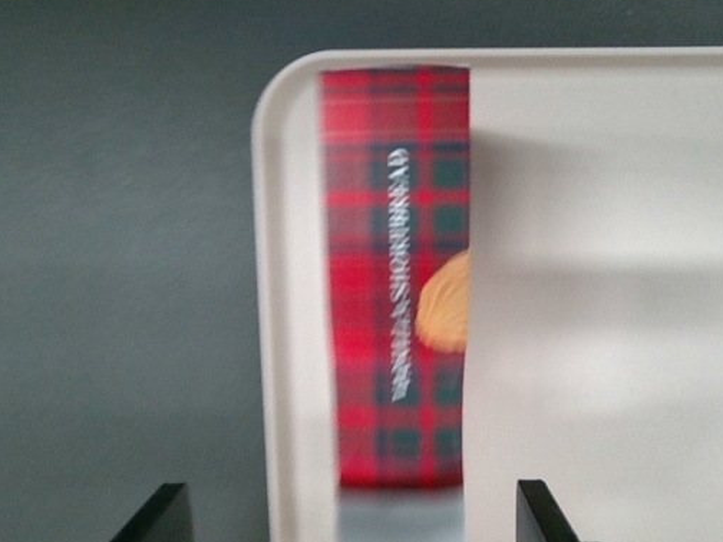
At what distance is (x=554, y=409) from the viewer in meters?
0.26

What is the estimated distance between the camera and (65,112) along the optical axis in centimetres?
26.8

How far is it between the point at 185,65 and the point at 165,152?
0.132 ft

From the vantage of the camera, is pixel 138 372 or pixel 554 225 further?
pixel 138 372

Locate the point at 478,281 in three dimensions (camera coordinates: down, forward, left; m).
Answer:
(0.005, 0.257, -0.055)

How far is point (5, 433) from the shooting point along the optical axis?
0.28m

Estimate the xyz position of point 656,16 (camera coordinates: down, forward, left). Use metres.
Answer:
(-0.111, 0.242, -0.129)

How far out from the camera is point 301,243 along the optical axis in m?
0.26

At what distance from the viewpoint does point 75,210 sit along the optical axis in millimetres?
272

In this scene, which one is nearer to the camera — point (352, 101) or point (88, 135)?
point (352, 101)

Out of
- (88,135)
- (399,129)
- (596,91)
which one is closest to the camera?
(399,129)

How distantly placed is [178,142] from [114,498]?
0.18 metres

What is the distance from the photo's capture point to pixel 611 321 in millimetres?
254

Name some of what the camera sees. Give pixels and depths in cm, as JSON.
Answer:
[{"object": "cream tray", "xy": [646, 316], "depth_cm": 25.2}, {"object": "red cookie box", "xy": [400, 286], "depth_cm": 16.1}]

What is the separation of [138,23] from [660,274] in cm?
26.4

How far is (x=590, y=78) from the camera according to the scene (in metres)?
0.25

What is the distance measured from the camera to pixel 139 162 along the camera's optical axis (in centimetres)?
26.8

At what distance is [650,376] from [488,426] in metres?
0.08
